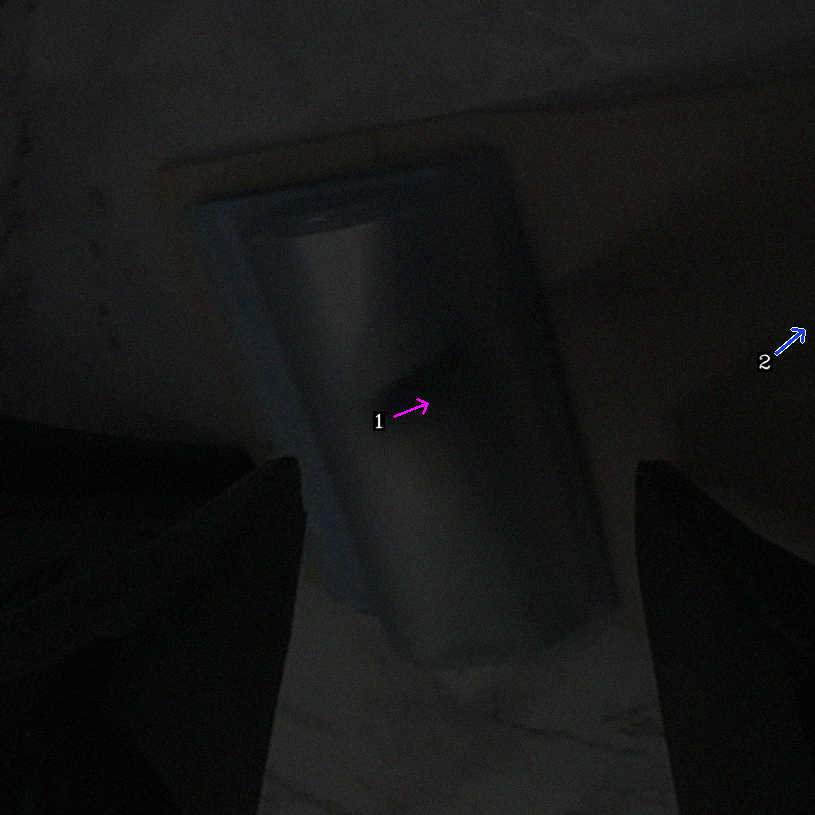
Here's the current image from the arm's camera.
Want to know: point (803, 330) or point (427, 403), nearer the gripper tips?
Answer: point (427, 403)
